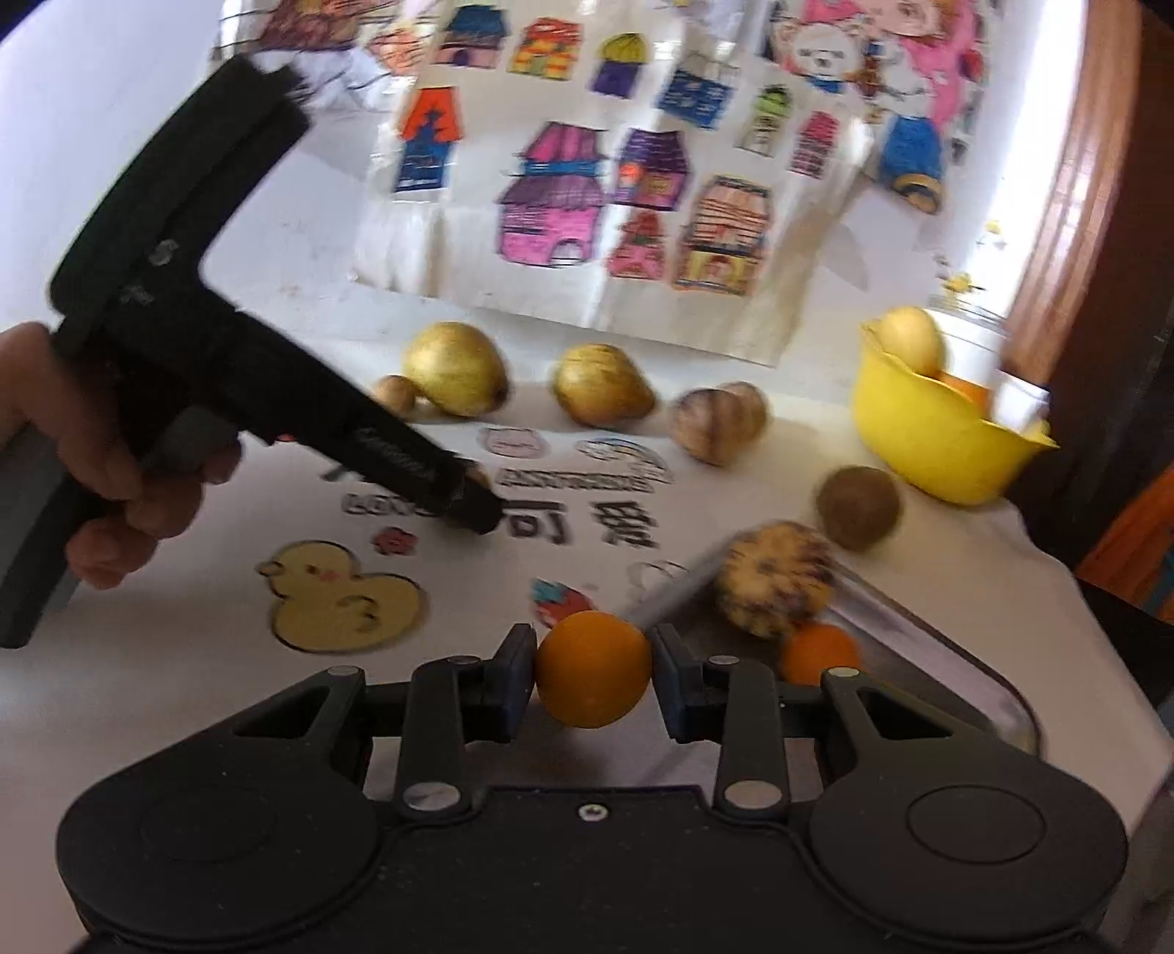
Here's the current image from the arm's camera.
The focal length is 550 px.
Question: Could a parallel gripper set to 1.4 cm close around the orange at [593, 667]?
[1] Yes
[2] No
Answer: 2

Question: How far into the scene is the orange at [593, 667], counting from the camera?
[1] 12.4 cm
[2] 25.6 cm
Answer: 1

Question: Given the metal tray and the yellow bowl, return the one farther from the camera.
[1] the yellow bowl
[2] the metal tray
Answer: 1

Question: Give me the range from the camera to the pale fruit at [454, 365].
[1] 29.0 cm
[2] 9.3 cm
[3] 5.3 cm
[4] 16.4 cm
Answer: 1

